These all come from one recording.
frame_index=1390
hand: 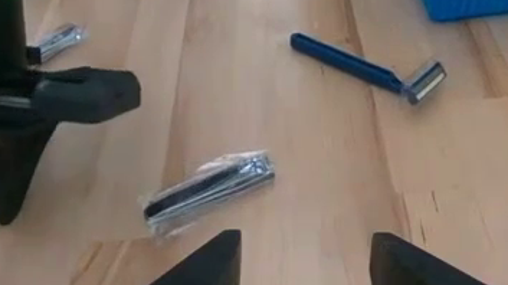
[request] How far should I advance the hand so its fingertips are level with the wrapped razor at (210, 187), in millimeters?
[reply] about 156 mm
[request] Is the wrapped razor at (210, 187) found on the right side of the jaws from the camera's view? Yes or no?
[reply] no
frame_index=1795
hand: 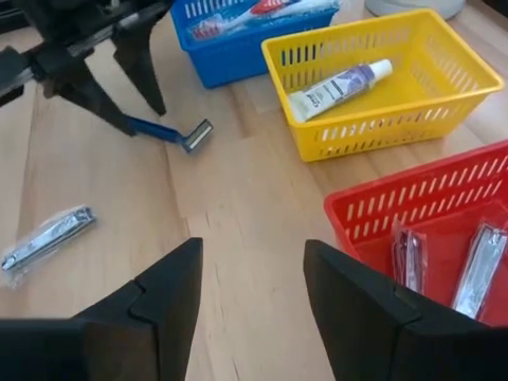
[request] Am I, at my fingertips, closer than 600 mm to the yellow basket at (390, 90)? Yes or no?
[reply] yes
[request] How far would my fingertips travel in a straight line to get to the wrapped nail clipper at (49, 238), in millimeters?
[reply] about 221 mm
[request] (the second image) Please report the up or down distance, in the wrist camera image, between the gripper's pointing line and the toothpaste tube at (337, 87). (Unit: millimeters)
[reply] 36 mm up
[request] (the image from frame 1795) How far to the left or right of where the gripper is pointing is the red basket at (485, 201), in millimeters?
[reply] 173 mm to the right
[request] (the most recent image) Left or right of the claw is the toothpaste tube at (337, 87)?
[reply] right
